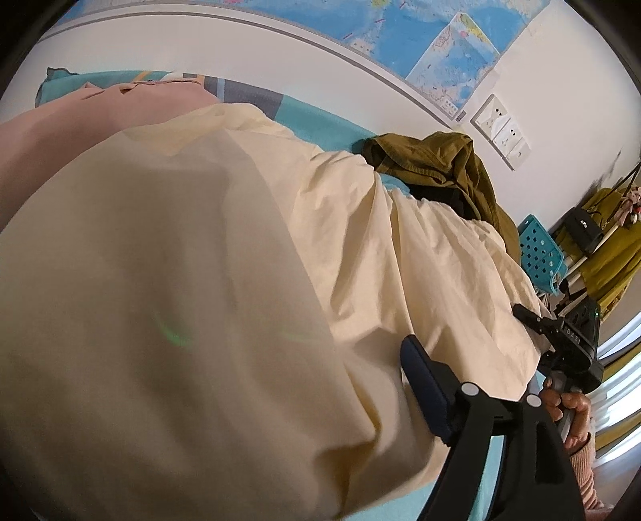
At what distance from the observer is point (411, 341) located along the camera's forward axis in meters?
0.109

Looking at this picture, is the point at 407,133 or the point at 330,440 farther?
the point at 407,133

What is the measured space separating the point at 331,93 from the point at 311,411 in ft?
1.257

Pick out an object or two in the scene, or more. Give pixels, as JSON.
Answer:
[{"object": "pink garment", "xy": [100, 108]}, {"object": "large cream-yellow garment", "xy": [224, 280]}]

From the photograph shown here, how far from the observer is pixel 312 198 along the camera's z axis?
0.141 meters

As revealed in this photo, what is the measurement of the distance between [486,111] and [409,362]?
515 mm

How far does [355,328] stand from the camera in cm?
11.5

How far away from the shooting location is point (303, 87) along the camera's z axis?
0.276m

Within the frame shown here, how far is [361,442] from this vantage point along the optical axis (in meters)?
0.078

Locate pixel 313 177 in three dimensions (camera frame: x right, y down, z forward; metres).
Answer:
(-0.005, -0.064, 0.150)

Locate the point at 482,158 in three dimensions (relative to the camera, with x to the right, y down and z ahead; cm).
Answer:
(37.0, -27.1, 42.7)

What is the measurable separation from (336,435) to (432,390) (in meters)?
0.040

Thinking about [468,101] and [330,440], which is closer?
[330,440]

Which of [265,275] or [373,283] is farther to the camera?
[373,283]

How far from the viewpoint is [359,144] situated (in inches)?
13.96

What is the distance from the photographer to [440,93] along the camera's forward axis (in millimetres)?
298

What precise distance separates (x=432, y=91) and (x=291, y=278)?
420mm

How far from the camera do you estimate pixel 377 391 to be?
94 mm
